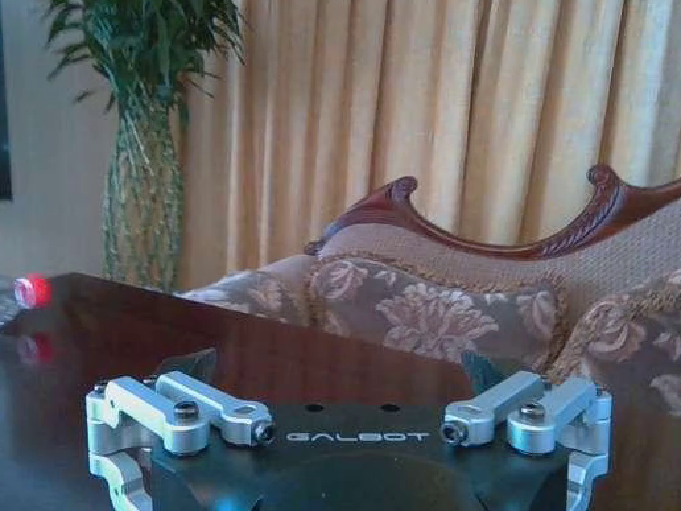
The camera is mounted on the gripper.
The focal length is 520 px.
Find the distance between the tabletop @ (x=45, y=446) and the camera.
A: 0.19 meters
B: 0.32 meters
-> B
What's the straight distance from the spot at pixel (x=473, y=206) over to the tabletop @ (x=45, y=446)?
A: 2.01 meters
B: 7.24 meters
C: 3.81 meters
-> A
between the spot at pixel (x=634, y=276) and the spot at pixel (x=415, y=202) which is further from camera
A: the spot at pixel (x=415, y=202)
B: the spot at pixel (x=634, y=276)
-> A
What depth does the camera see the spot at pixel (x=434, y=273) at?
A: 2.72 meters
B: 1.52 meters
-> B
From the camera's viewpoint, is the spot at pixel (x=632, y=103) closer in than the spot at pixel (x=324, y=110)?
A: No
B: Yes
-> B
